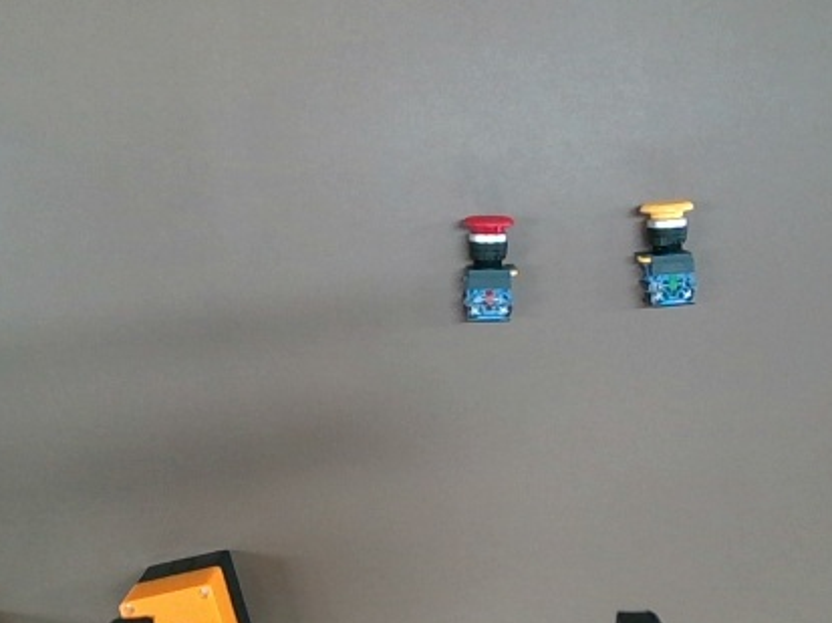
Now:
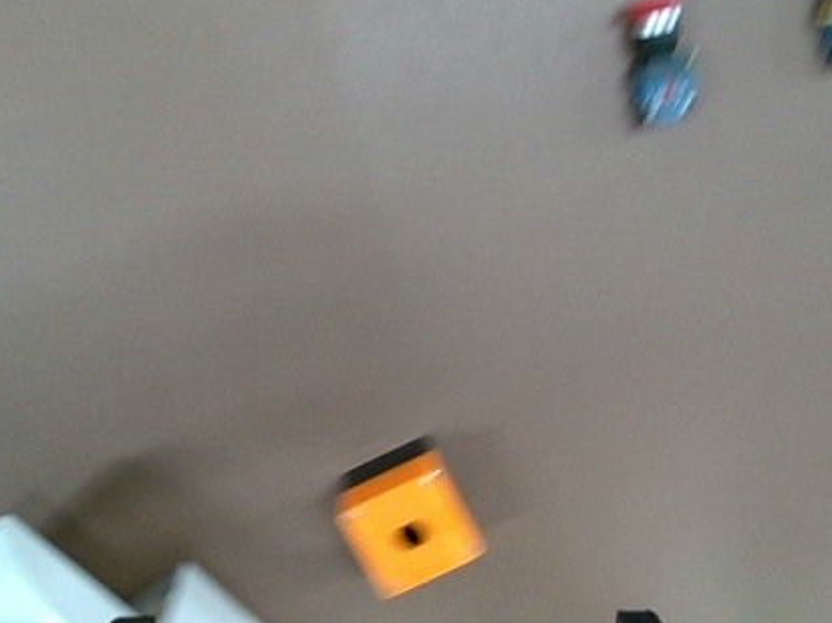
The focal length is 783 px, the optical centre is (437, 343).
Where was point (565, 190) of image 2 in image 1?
[391, 360]
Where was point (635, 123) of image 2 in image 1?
[463, 316]
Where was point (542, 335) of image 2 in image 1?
[350, 483]
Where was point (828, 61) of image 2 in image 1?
[643, 301]
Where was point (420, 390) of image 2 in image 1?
[229, 506]
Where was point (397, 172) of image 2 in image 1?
[246, 313]
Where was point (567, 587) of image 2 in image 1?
out of view
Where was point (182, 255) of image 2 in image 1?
[45, 341]
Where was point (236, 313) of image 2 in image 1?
[81, 401]
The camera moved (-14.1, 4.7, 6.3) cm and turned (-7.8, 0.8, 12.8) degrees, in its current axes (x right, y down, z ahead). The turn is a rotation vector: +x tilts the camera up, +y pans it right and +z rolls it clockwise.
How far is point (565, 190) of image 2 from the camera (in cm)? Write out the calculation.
In image 1: (391, 360)
Lens distortion: small
With the camera's turn undone = (391, 360) rotated by (7.8, -0.8, -12.8) degrees = (373, 265)
Disparity in x = 373 - 565 = -192 px
Pixels from centre = 373 - 437 = -64 px
Depth = (focal length * move right - pixels from centre * move ahead) / disparity = (783 * (-14.1) - (-64) * 6.3) / (-192) = (-11040.3 - (-403.2)) / (-192) = -10637.1 / (-192) = 55.4 cm
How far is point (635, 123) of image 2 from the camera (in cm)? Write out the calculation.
In image 1: (463, 316)
Lens distortion: small
With the camera's turn undone = (463, 316) rotated by (7.8, -0.8, -12.8) degrees = (434, 205)
Disparity in x = 434 - 635 = -201 px
Pixels from centre = 434 - 437 = -3 px
Depth = (focal length * move right - pixels from centre * move ahead) / disparity = (783 * (-14.1) - (-3) * 6.3) / (-201) = (-11040.3 - (-18.9)) / (-201) = -11021.4 / (-201) = 54.8 cm
